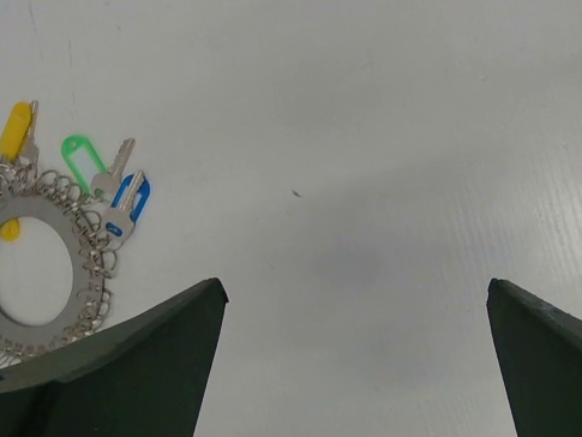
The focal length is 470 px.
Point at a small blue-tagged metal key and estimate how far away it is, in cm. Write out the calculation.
Position in the image: (120, 217)
Edge pixels: (111, 234), (145, 176)
Apparent size = sqrt((145 - 111)^2 + (234 - 176)^2) = 67 px
Actual size ≈ 5.0 cm
Distance = focal length * actual size / apparent size = 470 * 5.0 / 67 = 35.1 cm
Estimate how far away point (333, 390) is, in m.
0.303
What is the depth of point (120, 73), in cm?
33.8
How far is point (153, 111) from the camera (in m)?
0.332
